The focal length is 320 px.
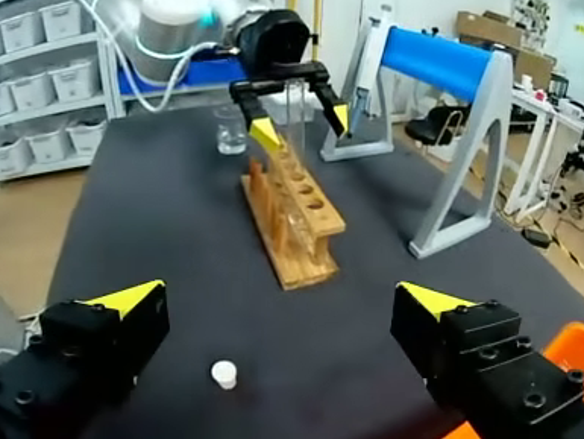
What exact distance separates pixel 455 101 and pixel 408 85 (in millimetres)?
508

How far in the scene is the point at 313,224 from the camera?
33.2 centimetres

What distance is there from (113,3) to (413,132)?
1742 mm

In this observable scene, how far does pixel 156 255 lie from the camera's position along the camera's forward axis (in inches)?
15.79

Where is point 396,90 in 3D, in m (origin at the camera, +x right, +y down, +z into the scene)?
(1.040, -1.234, 2.831)

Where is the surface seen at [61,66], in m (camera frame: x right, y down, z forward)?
(-1.558, -0.968, 1.549)

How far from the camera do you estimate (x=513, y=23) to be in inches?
111.77

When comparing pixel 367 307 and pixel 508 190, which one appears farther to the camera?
pixel 508 190

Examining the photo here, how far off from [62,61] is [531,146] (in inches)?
127.00

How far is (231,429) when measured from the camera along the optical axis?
237 millimetres

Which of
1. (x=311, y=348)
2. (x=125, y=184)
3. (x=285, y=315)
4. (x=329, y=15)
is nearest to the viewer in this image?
(x=311, y=348)

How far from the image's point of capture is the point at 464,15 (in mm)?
2416

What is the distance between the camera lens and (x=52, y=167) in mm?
1789

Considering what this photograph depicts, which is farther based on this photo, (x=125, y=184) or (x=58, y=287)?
(x=125, y=184)

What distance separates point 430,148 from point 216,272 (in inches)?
91.37

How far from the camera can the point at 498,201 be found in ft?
6.132

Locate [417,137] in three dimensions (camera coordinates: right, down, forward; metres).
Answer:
(0.757, -0.470, 1.763)

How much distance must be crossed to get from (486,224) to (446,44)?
0.922ft

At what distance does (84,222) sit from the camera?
43.5 cm

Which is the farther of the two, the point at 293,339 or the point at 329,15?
the point at 329,15

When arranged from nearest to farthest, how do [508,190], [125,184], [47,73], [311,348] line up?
1. [311,348]
2. [125,184]
3. [47,73]
4. [508,190]

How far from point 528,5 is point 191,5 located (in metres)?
4.853

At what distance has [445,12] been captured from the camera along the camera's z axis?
2.540 meters
